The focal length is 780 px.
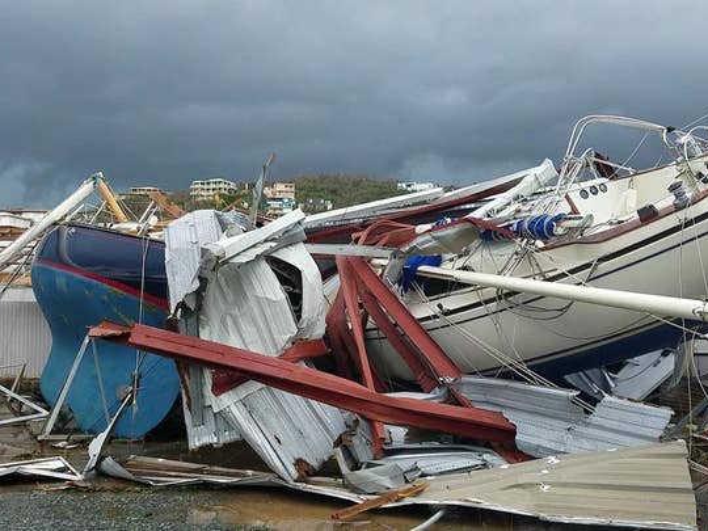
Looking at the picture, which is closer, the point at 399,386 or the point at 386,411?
the point at 386,411

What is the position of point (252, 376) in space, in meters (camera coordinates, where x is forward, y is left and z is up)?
(8.55, 1.11, -1.22)

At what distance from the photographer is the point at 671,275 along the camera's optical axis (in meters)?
9.38

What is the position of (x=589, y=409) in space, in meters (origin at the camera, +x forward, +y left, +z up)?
(9.49, -2.83, -1.73)

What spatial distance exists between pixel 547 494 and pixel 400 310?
13.9 ft

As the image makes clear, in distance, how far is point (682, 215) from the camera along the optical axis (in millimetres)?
9304

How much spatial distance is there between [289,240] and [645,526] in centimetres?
556

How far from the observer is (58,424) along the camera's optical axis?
12.0 m

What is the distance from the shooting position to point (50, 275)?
12.5m

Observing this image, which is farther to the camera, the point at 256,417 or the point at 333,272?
the point at 333,272

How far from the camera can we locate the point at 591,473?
7020 millimetres

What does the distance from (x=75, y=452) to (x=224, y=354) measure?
372 cm

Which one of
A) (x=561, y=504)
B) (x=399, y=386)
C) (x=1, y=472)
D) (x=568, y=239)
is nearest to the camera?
(x=561, y=504)

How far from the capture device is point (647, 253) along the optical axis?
9.44 metres

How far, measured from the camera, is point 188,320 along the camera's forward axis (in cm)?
955

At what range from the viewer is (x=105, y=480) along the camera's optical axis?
8.82 m

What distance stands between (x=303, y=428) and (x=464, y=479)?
2.40 metres

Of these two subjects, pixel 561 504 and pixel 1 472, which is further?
pixel 1 472

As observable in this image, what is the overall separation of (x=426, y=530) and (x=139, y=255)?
6.93m

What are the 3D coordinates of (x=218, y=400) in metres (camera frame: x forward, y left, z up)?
(8.97, 1.56, -1.55)

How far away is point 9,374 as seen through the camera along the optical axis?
1678 cm

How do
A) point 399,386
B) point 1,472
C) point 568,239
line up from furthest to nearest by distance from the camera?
point 399,386, point 568,239, point 1,472

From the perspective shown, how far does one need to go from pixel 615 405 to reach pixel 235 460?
4.72 metres
